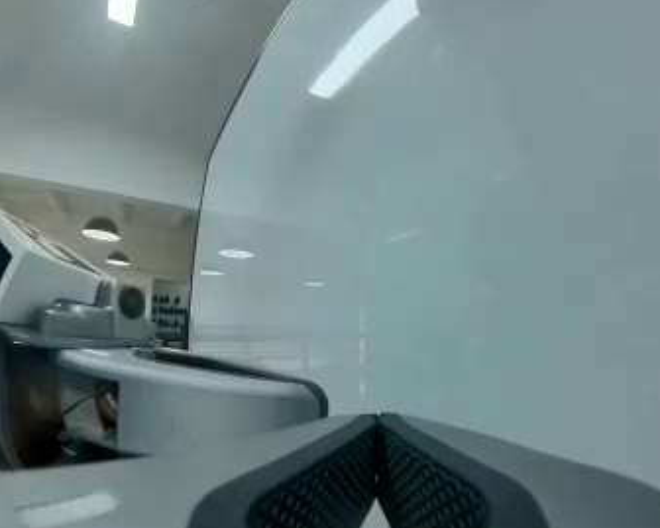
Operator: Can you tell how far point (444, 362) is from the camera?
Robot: 13.1 cm, roughly.
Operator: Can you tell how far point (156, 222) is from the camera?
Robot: 385.8 cm, roughly.
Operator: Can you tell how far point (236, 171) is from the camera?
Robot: 55.0 cm, roughly.
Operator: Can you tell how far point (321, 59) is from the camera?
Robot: 28.9 cm, roughly.
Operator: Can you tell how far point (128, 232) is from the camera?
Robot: 379.9 cm, roughly.
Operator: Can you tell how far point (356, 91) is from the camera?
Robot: 22.0 cm, roughly.
